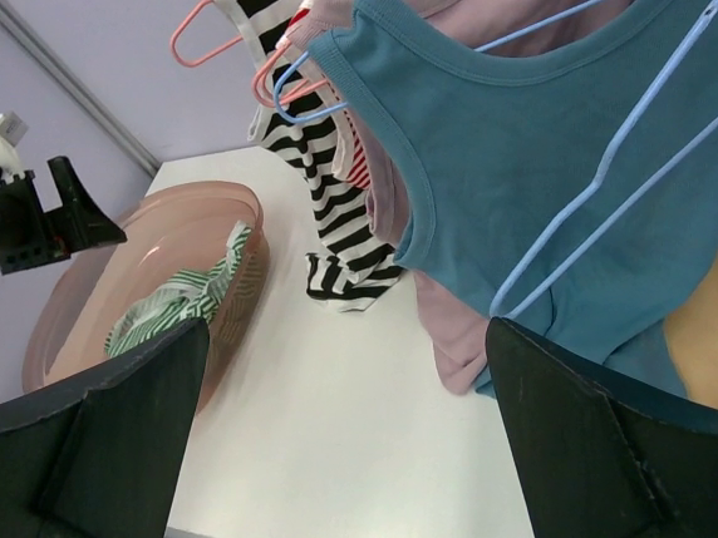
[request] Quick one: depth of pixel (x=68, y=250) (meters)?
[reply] Roughly 0.508 m.
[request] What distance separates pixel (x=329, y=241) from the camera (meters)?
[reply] Roughly 0.685 m.
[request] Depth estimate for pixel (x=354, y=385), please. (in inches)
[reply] Roughly 24.7 in.
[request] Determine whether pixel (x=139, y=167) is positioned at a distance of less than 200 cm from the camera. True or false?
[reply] True.
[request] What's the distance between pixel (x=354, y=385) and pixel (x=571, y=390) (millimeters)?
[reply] Roughly 550 mm.
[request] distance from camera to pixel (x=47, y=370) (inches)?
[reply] Roughly 28.5 in.
